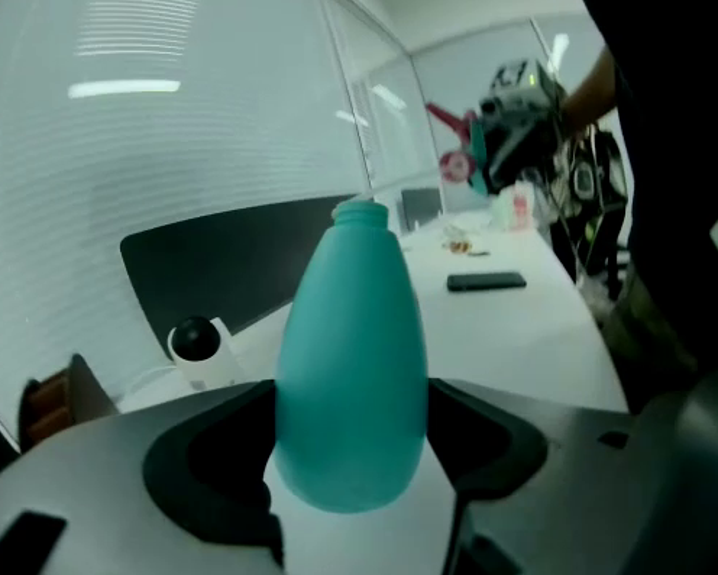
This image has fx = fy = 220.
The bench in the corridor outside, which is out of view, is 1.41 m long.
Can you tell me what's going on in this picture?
A gripper holds a teal, bottle-shaped object in a room with a long white table and glassy walls, while someone at the right holds another device with pink and teal parts.
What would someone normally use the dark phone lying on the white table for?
It is normally used for making calls and sending messages.
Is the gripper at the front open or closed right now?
It is closed around a teal bottle.
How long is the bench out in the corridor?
1.41 m
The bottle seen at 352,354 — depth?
7.2 centimeters
